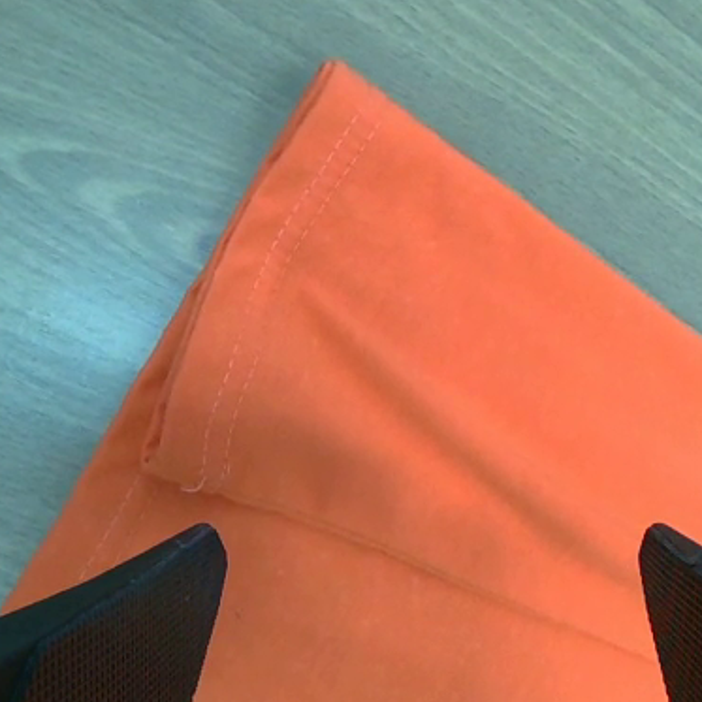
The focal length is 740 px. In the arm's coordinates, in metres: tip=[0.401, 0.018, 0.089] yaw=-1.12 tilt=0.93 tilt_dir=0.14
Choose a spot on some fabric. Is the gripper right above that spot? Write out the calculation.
Fabric: at (430, 422)
Spot straight below the gripper: (344, 513)
Error right in the image ≈ 0.025 m
Error up in the image ≈ 0.027 m
Image right, in the arm's axes = (cos(yaw), sin(yaw)) = (cos(-1.12), sin(-1.12)) = (0.436, -0.900)
Image up, in the arm's axes = (-sin(yaw), cos(yaw)) = (0.900, 0.436)
Move = error right × image right + error up × image up = 0.025 × (0.436, -0.900) + 0.027 × (0.900, 0.436) = (0.035, -0.011) m
Target = tip + move = (0.401, 0.018) + (0.035, -0.011) = (0.436, 0.007) m
Distance to move = √(0.035² + (-0.011)²) = 0.037 m
Lined up (within 0.02 m)? 0.037 ≥ 0.02, so no
